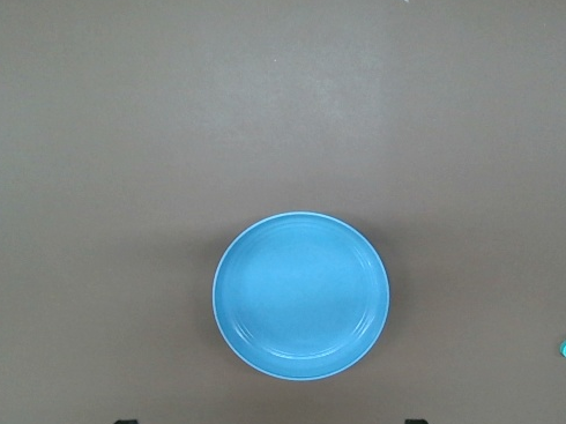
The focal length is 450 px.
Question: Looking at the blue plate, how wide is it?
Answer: 19.6 cm

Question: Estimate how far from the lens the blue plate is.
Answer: 51.8 cm

